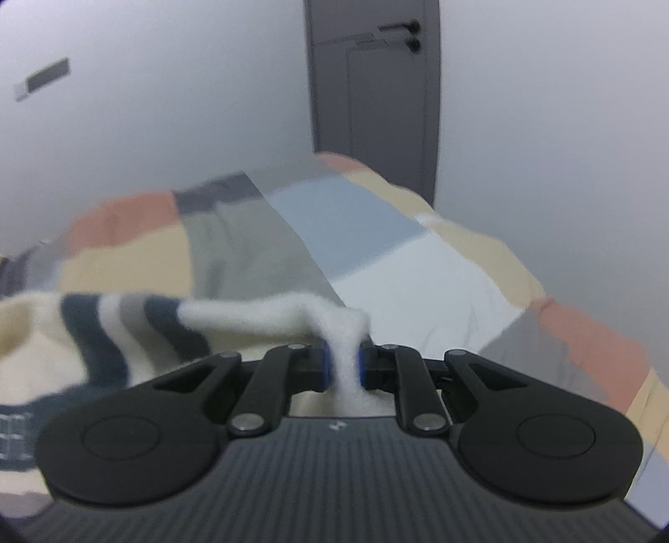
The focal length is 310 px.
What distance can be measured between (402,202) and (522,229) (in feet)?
1.625

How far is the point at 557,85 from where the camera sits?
0.489 meters

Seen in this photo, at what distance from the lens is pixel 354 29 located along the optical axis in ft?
3.389

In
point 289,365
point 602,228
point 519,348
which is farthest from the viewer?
point 602,228

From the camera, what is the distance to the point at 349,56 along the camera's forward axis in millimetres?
1143

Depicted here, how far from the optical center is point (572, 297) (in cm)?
63.5

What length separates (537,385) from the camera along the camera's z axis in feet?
0.198

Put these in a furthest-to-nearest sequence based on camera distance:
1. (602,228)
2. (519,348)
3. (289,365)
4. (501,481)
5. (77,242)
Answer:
(602,228) → (77,242) → (519,348) → (289,365) → (501,481)

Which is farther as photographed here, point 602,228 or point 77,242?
point 602,228

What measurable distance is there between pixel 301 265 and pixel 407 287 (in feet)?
0.393

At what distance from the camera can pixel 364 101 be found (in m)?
1.186

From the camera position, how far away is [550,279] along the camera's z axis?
2.282 ft

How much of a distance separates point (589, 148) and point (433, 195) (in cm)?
58.9

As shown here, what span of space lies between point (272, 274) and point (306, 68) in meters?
1.541

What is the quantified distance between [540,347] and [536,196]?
59.8 centimetres

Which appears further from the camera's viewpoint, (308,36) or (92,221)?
(308,36)

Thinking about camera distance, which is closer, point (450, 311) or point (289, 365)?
point (289, 365)

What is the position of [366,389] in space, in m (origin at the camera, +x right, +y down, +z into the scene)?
(0.010, 0.046, 0.100)

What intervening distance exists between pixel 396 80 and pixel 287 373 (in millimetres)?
1137

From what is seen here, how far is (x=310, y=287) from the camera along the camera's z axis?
318 millimetres

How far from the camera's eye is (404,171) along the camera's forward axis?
1.131 meters

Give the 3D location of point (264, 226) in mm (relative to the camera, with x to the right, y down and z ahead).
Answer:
(-102, -42, 422)

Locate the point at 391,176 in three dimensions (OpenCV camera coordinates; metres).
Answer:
(0.215, -0.322, 1.212)
